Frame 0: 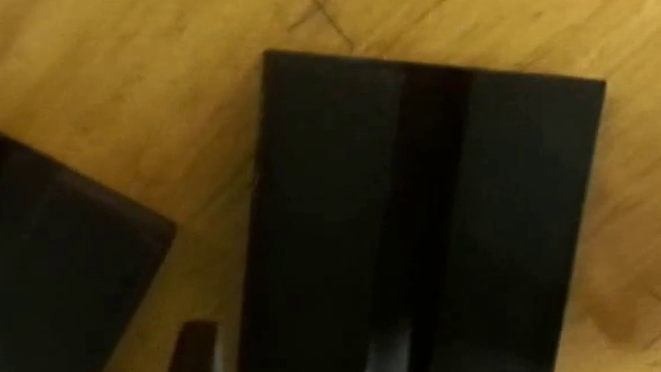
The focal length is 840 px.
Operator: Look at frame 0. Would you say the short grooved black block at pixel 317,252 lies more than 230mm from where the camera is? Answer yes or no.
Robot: no
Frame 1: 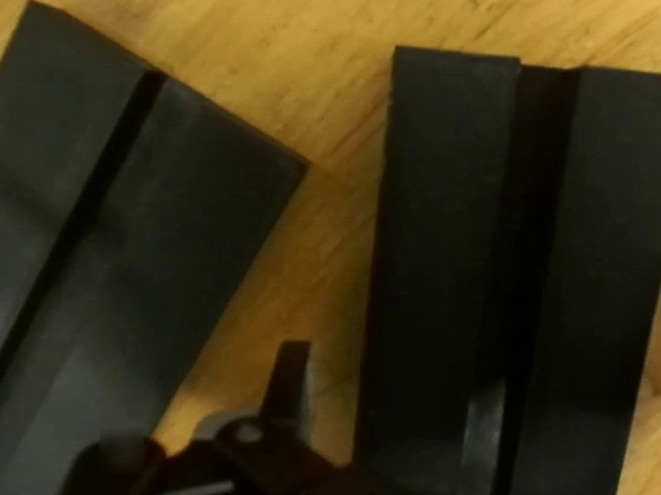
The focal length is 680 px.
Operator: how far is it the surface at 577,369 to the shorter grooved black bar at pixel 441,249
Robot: 42mm
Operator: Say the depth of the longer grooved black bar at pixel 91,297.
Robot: 157mm
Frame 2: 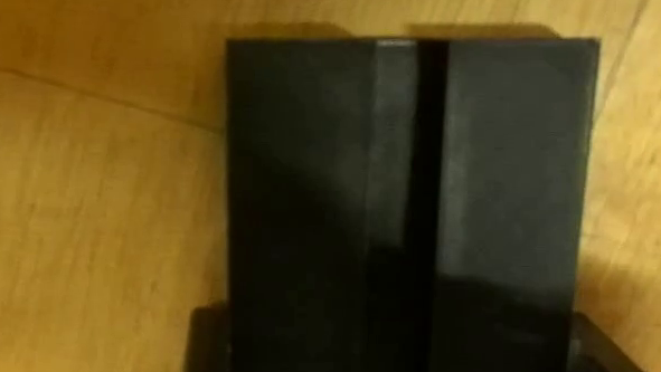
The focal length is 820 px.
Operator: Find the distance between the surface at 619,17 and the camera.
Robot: 162mm
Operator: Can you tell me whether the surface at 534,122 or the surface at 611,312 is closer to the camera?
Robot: the surface at 534,122
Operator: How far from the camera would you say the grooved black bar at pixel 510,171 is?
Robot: 149mm
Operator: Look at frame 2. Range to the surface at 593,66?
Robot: 147mm
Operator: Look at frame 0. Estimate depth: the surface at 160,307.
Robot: 173mm
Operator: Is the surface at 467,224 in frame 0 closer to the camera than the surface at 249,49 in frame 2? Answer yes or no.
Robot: no
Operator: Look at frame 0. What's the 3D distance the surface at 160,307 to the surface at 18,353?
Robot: 30mm
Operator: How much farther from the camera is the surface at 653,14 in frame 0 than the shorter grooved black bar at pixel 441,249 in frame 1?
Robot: 26mm
